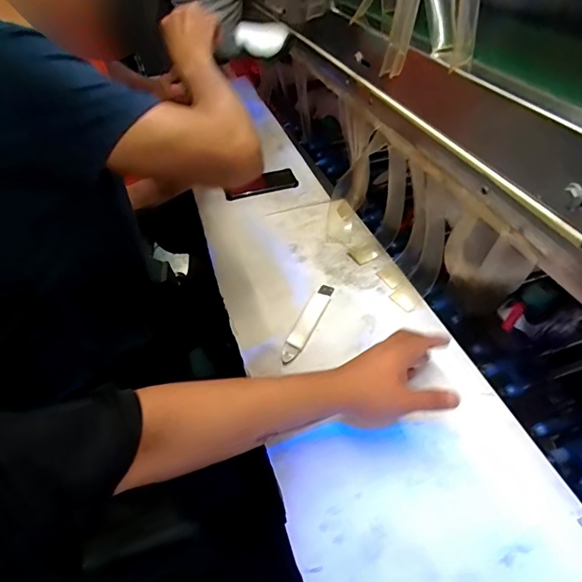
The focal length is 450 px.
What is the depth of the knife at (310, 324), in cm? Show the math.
Edge pixels: (329, 285), (283, 364)
Physical size across the view: about 13.8 cm
Apparent size = sqrt((329 - 283)^2 + (364 - 285)^2) = 91 px
Depth = focal length * physical size / apparent size = 450 * 13.8 / 91 = 68.2 cm
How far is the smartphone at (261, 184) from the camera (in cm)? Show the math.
Edge pixels: (224, 192), (295, 177)
Physical size across the view: about 16.3 cm
Apparent size = sqrt((295 - 224)^2 + (192 - 177)^2) = 73 px
Depth = focal length * physical size / apparent size = 450 * 16.3 / 73 = 100.5 cm
